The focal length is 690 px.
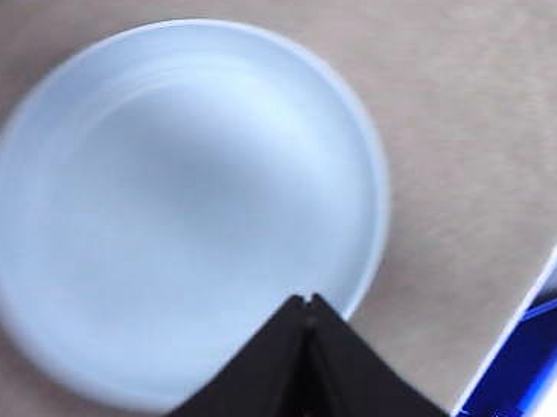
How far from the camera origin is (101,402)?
341 millimetres

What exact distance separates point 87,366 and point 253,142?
13.6 centimetres

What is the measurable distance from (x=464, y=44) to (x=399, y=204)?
97mm

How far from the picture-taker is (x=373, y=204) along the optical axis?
34.2 centimetres

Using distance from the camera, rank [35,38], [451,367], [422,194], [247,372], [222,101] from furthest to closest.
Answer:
[35,38] → [222,101] → [422,194] → [451,367] → [247,372]

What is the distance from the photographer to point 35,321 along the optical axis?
1.106 feet

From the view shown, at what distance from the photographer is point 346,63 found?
373 mm

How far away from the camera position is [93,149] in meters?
0.371

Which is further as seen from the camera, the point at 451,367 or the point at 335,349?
the point at 451,367

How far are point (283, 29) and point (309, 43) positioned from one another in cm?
1.7

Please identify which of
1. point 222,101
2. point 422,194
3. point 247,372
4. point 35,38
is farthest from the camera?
point 35,38

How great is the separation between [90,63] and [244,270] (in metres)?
0.137

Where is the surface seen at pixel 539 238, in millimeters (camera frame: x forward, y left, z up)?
(337, -128, -15)

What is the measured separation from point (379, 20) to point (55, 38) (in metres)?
0.185

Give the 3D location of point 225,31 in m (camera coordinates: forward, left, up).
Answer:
(0.365, 0.028, 0.095)

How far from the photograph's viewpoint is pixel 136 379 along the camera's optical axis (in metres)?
0.331

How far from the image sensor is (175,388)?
0.326 meters

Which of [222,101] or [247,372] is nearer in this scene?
[247,372]

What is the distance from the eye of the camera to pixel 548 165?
345 millimetres

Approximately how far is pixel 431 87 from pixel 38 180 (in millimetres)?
212

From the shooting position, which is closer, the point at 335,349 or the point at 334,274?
the point at 335,349

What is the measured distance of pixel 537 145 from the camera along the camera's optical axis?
348 mm

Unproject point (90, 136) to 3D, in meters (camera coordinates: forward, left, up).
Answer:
(0.373, 0.100, 0.039)
